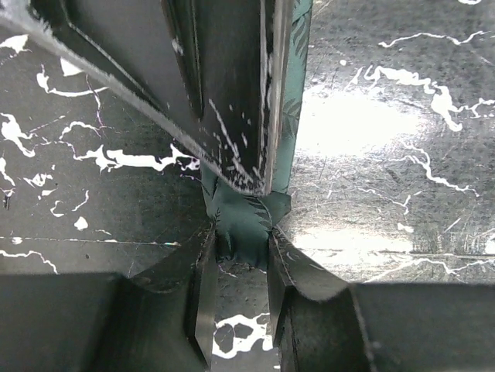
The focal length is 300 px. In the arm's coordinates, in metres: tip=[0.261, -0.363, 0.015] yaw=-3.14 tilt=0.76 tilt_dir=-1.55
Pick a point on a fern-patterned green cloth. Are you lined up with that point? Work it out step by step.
Fern-patterned green cloth: pixel (244, 220)
Spot straight below the gripper: (244, 228)
Offset right in the image ≈ 0.000 m
Offset up in the image ≈ 0.008 m
Image right, in the arm's axes = (cos(yaw), sin(yaw)) = (cos(-3.14), sin(-3.14)) = (-1.000, -0.002)
Image up, in the arm's axes = (-sin(yaw), cos(yaw)) = (0.002, -1.000)
Move = offset right × image right + offset up × image up = 0.000 × (-1.000, -0.002) + 0.008 × (0.002, -1.000) = (0.000, -0.008) m
Target = tip + move = (0.261, -0.363) + (0.000, -0.008) = (0.261, -0.371) m
Distance to move = √(0.000² + (-0.008)²) = 0.008 m
Lined up (within 0.02 m)? 0.008 < 0.02, so yes
